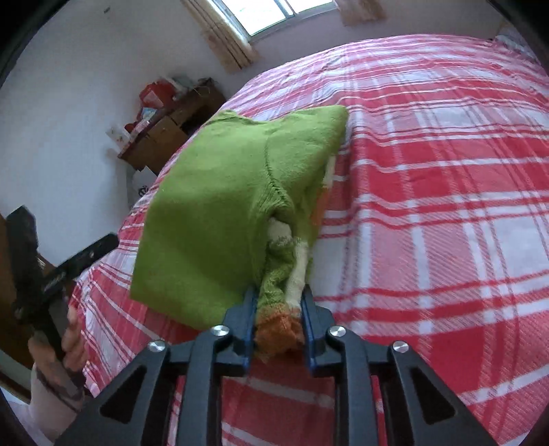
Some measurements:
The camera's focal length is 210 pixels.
Q: Looking at this photo, what's the depth of the surface at (x=275, y=320)? Measure in centimeters. No need to be exact.
A: 9 cm.
Q: What is the distance between the camera and the surface at (x=433, y=237)? Measure in centimeters. No need to be exact.
A: 10 cm.
Q: 7 cm — is the surface at (x=330, y=229) closer than that to the camera?
A: No.
Q: distance camera the surface at (x=343, y=225)
Measure in centimeters. No need to be exact.
A: 15 cm.
Q: Work out how far the surface at (x=117, y=256) is from the camera's viewpoint. Measure in centimeters. No need to be exact.
A: 36 cm.
Q: Is the surface at (x=300, y=403) nearer to the camera than the surface at (x=147, y=331), or the other way round?
A: The surface at (x=300, y=403).
Q: Can you measure the surface at (x=275, y=320) to the surface at (x=117, y=256)? Measure in centimeters. No need to be exact.
A: 43 cm.
Q: How far is it from the surface at (x=300, y=403) over to the surface at (x=330, y=229)? Measure in centimeters. No need to be exact.
A: 12 cm.
